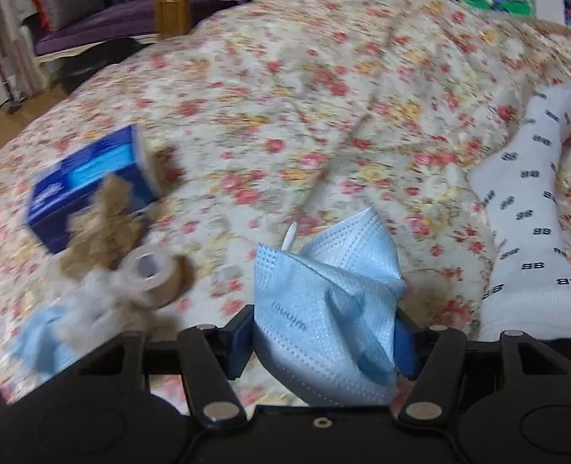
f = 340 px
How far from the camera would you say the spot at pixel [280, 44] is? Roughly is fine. about 47 centimeters
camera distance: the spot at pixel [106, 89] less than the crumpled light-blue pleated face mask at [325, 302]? no
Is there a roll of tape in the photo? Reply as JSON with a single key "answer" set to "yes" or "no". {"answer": "yes"}
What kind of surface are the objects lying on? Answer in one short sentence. They are lying on a cream-coloured fabric with a red and pink floral print.
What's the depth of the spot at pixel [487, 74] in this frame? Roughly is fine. about 37 centimeters
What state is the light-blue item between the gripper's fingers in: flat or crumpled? Crumpled and folded
